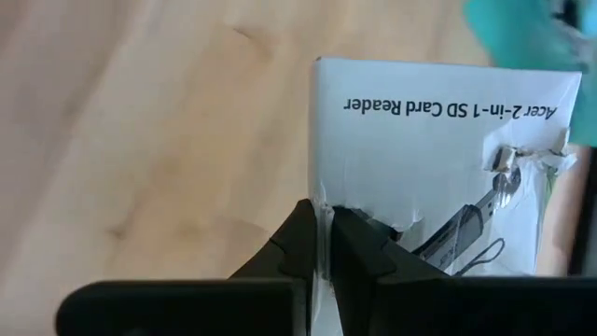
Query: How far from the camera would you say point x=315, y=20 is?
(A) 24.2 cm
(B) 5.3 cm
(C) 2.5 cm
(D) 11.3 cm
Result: A
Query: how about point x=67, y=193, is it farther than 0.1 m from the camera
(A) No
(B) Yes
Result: B
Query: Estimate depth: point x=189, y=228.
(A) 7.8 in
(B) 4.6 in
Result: A
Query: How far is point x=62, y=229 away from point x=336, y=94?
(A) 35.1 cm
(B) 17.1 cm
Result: B
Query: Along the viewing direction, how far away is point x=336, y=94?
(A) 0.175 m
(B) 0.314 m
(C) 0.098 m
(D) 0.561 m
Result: C
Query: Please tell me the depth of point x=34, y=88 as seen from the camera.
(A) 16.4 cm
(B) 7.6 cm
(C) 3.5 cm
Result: A
